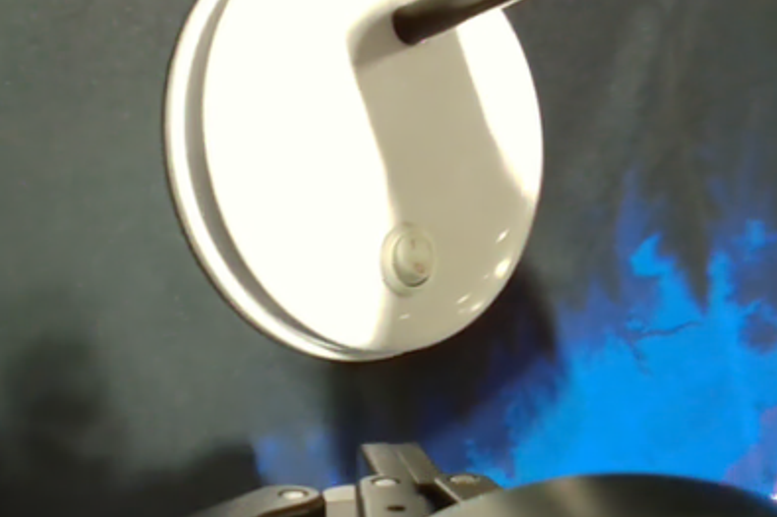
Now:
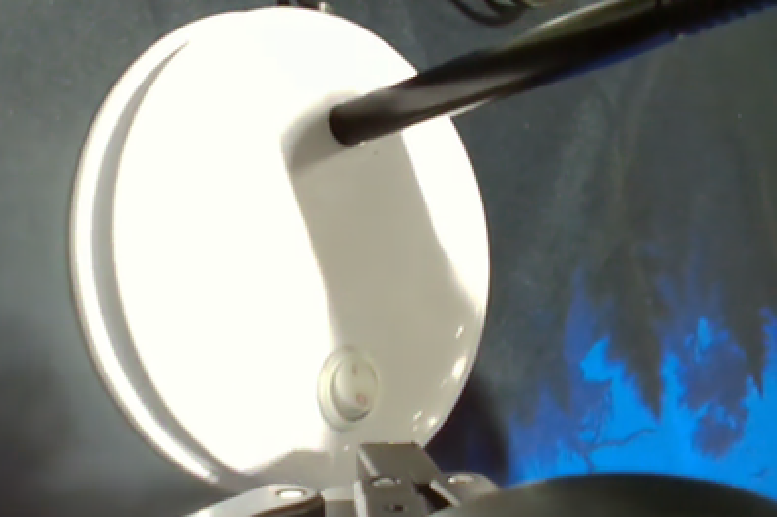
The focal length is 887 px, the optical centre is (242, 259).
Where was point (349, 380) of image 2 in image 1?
[408, 252]
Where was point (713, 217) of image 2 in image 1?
[768, 123]
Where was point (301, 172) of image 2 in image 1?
[366, 67]
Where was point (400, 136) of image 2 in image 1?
[455, 32]
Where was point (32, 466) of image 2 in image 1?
[137, 321]
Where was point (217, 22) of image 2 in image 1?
out of view
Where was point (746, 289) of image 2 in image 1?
out of view
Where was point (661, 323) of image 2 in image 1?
[712, 223]
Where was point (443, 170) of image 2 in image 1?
[498, 68]
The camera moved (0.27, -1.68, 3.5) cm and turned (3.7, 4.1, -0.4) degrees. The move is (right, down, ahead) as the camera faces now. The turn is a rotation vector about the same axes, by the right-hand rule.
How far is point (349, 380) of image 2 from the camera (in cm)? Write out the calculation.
In image 1: (408, 252)
Lens distortion: small
With the camera's turn undone = (408, 252) rotated by (-3.7, -4.1, 0.4) degrees = (343, 310)
Parallax in y = 310 - 380 = -70 px
Pixels from centre = 310 - 259 = 51 px
Depth = (focal length * move down - pixels from centre * move ahead) / parallax = (887 * (-1.68) - 51 * 3.5) / (-70) = (-1490.16 - 178.5) / (-70) = -1668.66 / (-70) = 23.8 cm
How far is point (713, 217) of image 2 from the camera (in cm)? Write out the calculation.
In image 1: (768, 123)
Lens distortion: small
With the camera's turn undone = (768, 123) rotated by (-3.7, -4.1, 0.4) degrees = (683, 188)
Parallax in x = 683 - 713 = -30 px
Pixels from centre = 683 - 242 = 441 px
Depth = (focal length * move right - pixels from centre * move ahead) / parallax = (887 * 0.27 - 441 * 3.5) / (-30) = (239.49 - 1543.5) / (-30) = -1304.01 / (-30) = 43.5 cm
